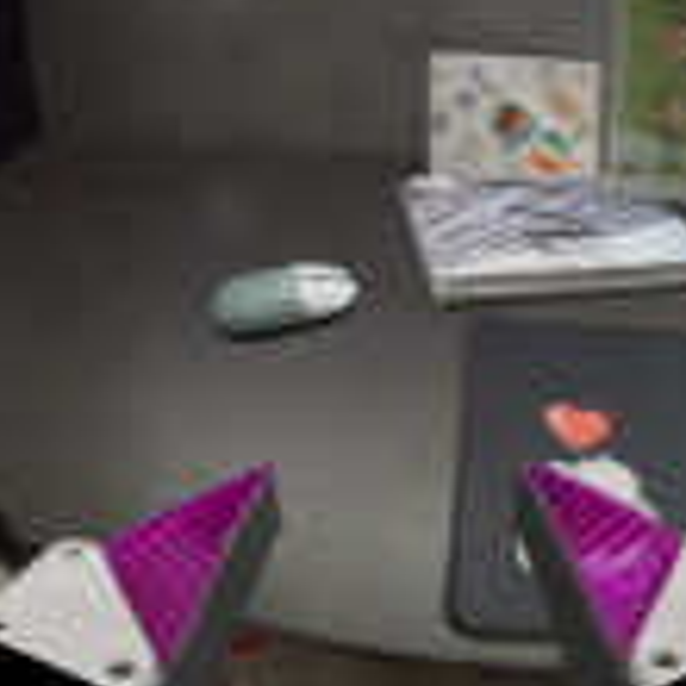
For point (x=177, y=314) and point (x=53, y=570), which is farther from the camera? Point (x=177, y=314)
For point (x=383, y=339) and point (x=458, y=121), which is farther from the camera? Point (x=458, y=121)
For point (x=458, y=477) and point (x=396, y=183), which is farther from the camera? Point (x=396, y=183)
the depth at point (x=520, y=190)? 57.1 cm
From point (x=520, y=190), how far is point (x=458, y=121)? 11.2 cm
